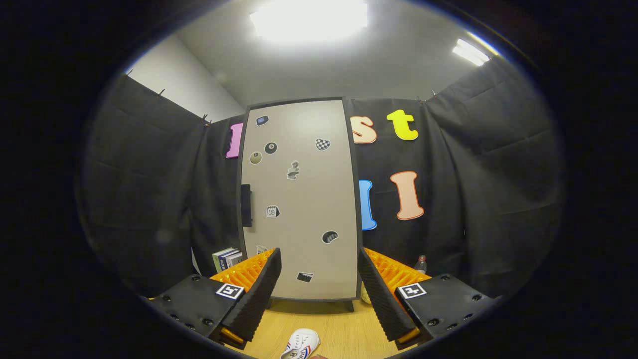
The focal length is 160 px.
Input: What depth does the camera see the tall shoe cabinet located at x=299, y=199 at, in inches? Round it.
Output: Roughly 18 in
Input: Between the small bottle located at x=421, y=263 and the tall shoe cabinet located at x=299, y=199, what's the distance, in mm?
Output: Roughly 594 mm
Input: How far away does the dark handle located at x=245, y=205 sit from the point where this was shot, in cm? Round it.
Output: Roughly 47 cm
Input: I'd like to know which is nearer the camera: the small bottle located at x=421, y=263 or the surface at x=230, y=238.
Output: The small bottle located at x=421, y=263
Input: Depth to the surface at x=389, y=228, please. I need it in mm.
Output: Roughly 837 mm
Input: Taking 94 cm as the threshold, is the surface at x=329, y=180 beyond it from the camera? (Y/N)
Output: N
